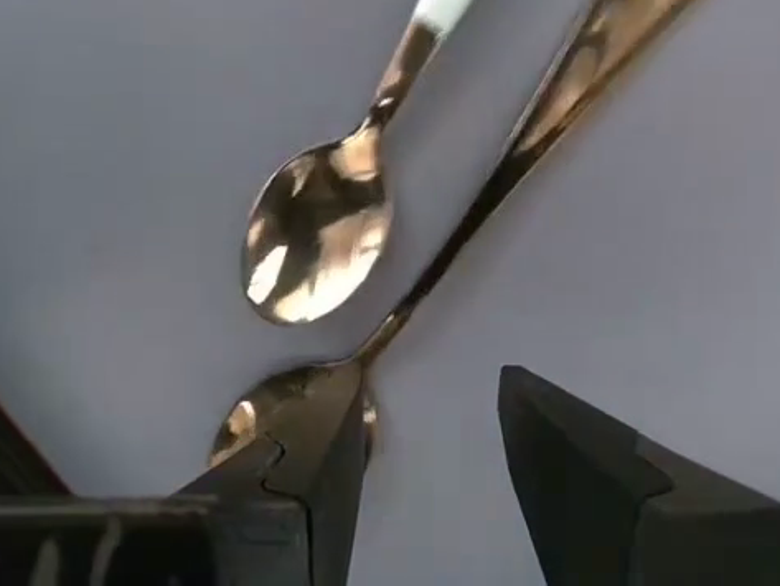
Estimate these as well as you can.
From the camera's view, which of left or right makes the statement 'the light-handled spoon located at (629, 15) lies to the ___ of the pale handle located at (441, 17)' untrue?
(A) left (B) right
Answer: (A) left
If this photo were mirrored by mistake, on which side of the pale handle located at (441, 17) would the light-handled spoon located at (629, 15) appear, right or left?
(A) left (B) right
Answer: (A) left
